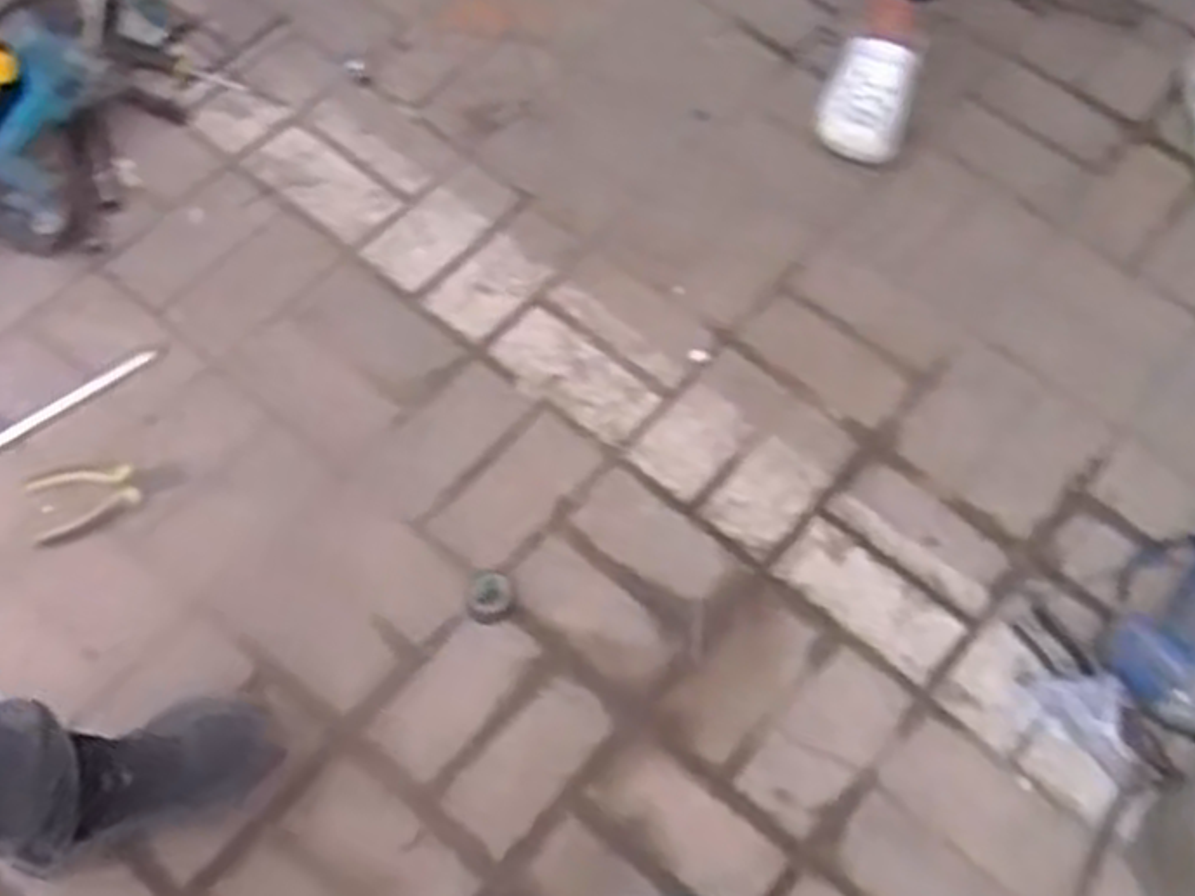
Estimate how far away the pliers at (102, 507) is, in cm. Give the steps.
Opposite edges: (35, 510), (183, 474)
Actual span across the view ≈ 15.5 cm
Span in pixels = sqrt((183 - 35)^2 + (510 - 474)^2) = 152 px
Focal length ≈ 1300 px
Depth = focal length * actual span / span in pixels = 1300 * 15.5 / 152 = 132.6 cm
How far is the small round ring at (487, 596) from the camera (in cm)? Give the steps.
Opposite edges: (490, 570), (490, 624)
Actual span across the view ≈ 5.4 cm
Span in pixels = 624 - 570 = 54 px
Depth = focal length * actual span / span in pixels = 1300 * 5.4 / 54 = 130.0 cm
